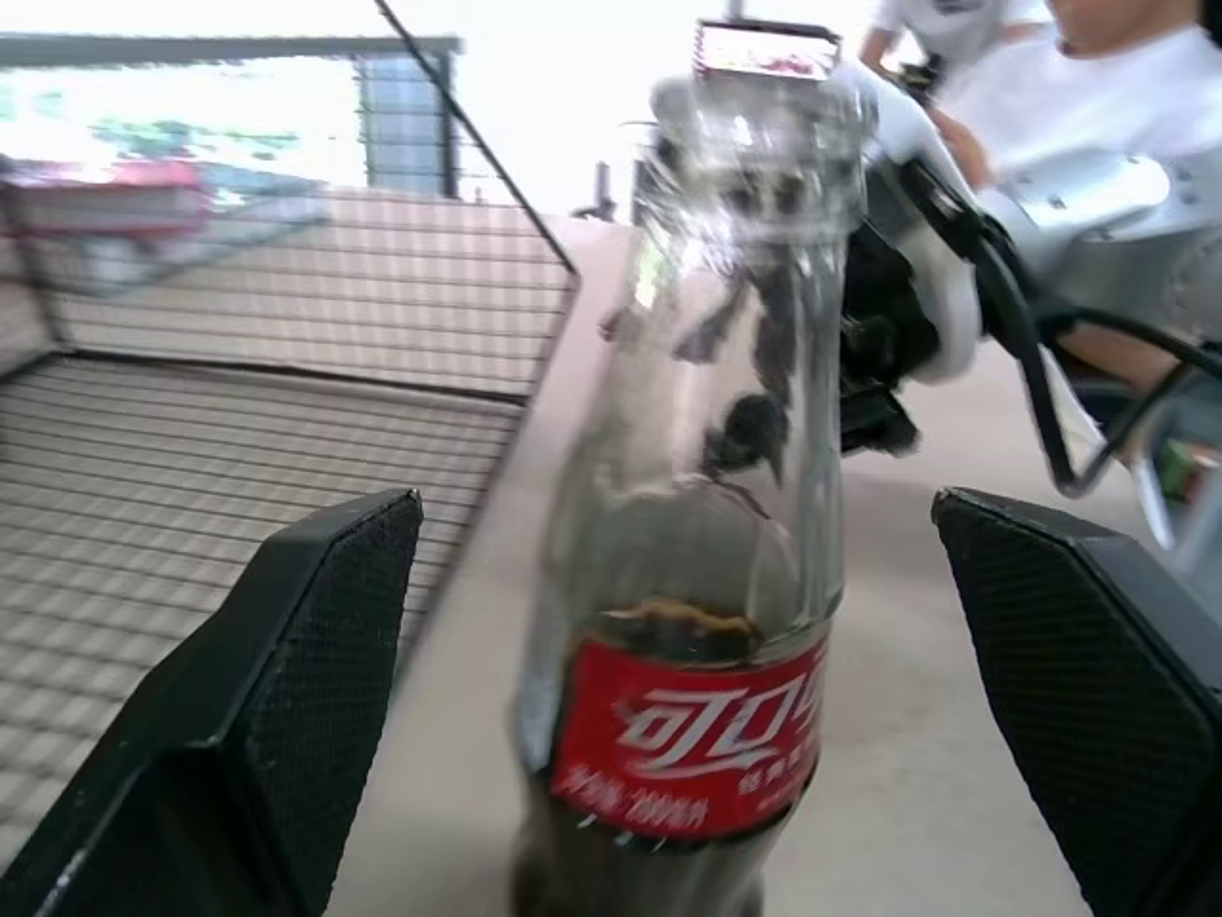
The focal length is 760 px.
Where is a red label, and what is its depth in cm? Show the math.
Pixel: (673, 753)
Edges: (561, 740), (817, 738)
Size in pixels = sqrt((817 - 561)^2 + (740 - 738)^2) = 256 px
Physical size: about 3.9 cm
Depth = focal length * physical size / size in pixels = 760 * 3.9 / 256 = 11.6 cm
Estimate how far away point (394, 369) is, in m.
0.416
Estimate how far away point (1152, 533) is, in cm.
31.2
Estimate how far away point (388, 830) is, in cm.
18.6
